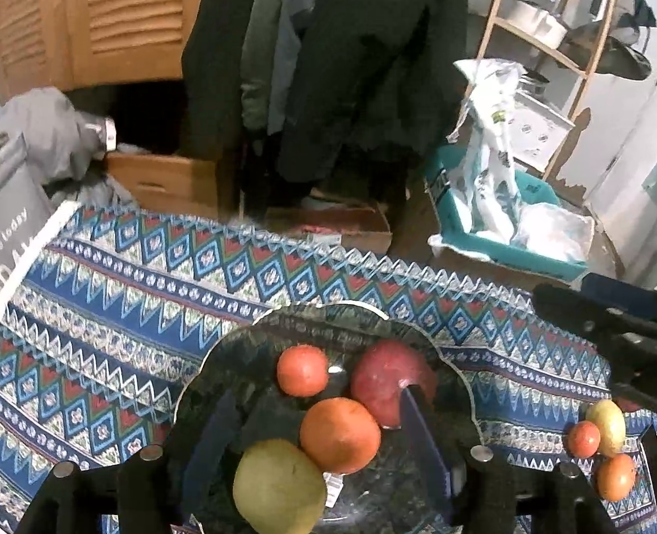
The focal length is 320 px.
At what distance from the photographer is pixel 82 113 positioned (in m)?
0.58

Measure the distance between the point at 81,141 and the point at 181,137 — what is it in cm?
27.4

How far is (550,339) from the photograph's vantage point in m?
0.35

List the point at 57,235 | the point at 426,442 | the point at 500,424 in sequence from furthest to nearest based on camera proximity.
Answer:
the point at 57,235 → the point at 500,424 → the point at 426,442

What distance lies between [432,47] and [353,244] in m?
0.45

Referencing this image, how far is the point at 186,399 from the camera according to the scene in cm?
21.5

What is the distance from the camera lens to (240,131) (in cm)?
51.9

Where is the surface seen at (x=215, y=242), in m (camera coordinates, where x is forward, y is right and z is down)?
(0.337, -0.123, -0.029)

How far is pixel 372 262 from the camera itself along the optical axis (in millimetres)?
362

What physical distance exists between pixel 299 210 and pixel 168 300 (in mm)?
524

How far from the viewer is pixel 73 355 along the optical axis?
242 millimetres

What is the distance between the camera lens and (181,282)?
1.028 feet

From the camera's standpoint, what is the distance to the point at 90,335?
0.26 metres

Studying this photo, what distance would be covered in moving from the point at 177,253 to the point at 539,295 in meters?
0.33

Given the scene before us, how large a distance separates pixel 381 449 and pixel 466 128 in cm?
58.8

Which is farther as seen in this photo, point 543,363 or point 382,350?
point 543,363

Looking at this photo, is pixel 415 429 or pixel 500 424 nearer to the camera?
pixel 415 429

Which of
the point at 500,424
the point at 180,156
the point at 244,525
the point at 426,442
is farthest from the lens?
the point at 180,156

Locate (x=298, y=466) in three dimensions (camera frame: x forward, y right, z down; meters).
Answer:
(0.184, -0.019, 0.132)

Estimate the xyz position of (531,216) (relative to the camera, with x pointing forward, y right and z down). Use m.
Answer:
(0.536, 0.394, -0.109)

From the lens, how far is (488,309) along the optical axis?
0.34 meters

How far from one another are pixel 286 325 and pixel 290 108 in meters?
0.33

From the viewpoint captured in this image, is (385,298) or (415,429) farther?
(385,298)
